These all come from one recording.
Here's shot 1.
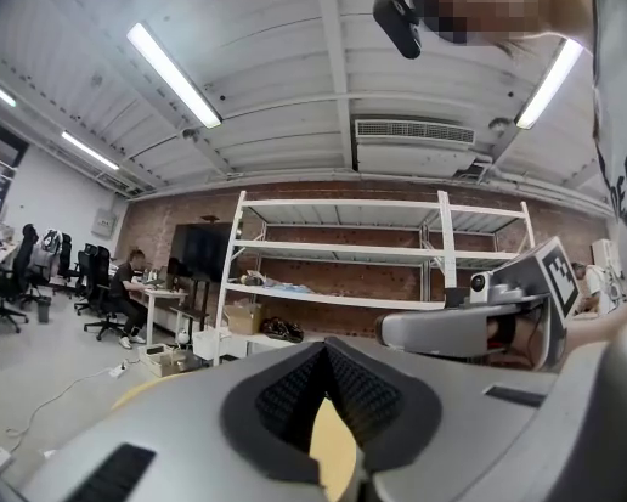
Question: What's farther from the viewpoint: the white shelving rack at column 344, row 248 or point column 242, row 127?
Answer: Of the two, the white shelving rack at column 344, row 248 and point column 242, row 127, the farther is point column 242, row 127.

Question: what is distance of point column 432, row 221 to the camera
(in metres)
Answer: The photo places point column 432, row 221 at a depth of 1.66 meters.

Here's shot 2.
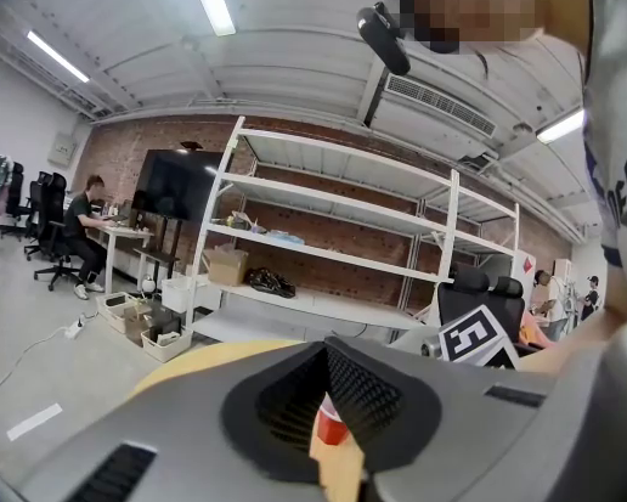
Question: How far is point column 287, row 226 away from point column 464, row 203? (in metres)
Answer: The actual distance between point column 287, row 226 and point column 464, row 203 is close to 1.84 meters.

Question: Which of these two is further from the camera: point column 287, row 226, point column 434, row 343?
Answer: Between point column 287, row 226 and point column 434, row 343, the object deeper in the scene is point column 287, row 226.

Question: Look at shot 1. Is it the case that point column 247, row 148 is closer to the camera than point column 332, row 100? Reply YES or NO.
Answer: NO

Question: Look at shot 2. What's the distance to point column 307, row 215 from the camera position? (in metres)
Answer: The photo places point column 307, row 215 at a depth of 1.87 meters.

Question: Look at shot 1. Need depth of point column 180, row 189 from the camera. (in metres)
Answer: Point column 180, row 189 has a depth from the camera of 2.74 meters.

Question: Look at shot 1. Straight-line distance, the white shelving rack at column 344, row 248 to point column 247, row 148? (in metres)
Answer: In the real scene, the white shelving rack at column 344, row 248 and point column 247, row 148 are separated by 1.98 meters, point to point.

